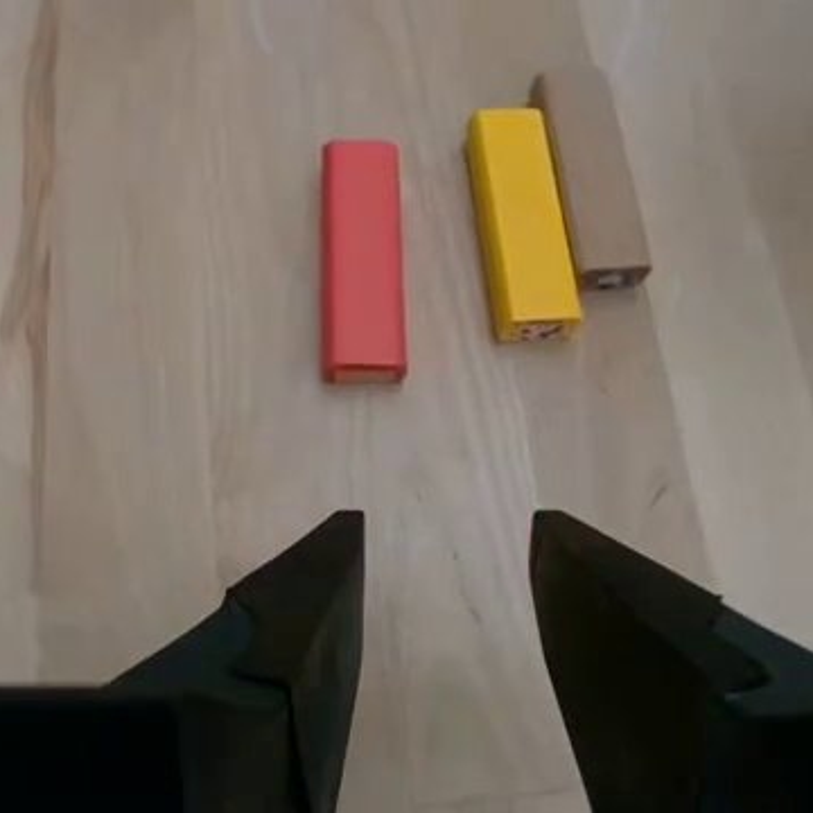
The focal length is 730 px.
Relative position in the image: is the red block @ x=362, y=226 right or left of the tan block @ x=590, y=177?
left

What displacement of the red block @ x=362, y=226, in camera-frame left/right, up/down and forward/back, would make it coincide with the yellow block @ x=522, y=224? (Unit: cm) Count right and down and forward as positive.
(4.9, -0.2, 0.4)

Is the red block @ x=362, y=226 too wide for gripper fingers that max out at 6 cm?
No.

